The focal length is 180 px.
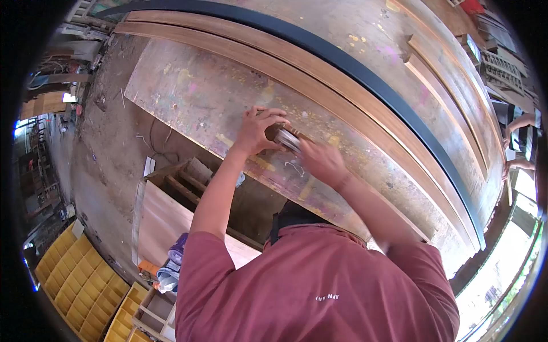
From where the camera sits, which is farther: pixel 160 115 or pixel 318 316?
pixel 160 115

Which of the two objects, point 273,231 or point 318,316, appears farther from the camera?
point 273,231

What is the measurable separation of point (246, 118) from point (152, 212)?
0.695 meters

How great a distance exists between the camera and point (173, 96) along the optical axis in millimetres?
478

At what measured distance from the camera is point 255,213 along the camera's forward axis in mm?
1473

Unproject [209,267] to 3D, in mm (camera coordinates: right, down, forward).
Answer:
(-134, 169, 274)

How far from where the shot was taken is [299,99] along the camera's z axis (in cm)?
49.0

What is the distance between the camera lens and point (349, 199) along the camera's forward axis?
409mm

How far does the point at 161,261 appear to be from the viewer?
2.648 ft

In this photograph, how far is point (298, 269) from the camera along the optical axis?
0.279 metres

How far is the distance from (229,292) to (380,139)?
1.809ft

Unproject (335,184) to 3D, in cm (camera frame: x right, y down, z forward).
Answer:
(13.4, 2.0, 41.7)

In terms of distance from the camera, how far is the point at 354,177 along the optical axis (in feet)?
1.347

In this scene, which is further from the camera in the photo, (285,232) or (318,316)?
(285,232)

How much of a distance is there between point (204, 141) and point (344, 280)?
1.751 ft

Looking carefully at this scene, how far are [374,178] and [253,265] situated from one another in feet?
1.572

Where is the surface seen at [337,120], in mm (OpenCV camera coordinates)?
(173, -172, 504)

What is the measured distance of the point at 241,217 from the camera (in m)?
1.439

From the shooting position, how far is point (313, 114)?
1.639 feet

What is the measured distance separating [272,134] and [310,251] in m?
0.335

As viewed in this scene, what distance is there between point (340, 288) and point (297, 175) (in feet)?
1.247
